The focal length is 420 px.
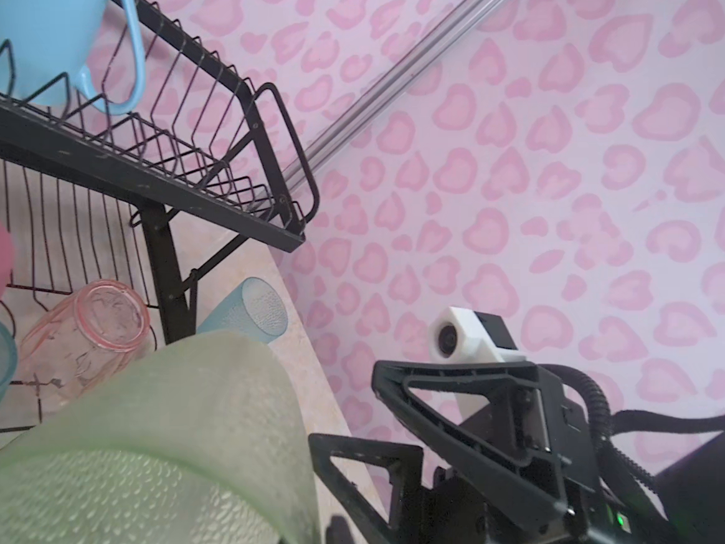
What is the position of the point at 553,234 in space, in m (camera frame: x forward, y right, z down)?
(0.688, 0.288, -0.050)

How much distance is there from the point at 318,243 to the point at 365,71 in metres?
0.300

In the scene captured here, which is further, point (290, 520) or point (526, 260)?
point (526, 260)

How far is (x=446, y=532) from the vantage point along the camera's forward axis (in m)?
0.205

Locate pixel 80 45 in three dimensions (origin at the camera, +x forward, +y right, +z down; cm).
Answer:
(23.9, -16.9, -12.5)

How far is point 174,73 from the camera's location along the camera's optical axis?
1.728 ft

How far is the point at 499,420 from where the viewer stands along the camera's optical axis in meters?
0.190

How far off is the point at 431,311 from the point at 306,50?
0.440 meters

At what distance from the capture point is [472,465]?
0.534 feet

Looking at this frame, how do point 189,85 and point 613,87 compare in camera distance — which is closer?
point 189,85

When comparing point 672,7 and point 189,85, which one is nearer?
point 189,85

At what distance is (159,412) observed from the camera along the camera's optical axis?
0.246ft

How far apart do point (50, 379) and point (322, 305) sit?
553 millimetres

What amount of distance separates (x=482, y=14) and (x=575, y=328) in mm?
482

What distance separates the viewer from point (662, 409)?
0.629 metres

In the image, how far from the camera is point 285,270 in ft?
2.870

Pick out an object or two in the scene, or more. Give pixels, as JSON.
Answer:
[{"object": "pale green tumbler", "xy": [118, 510]}]

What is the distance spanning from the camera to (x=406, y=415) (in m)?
0.170
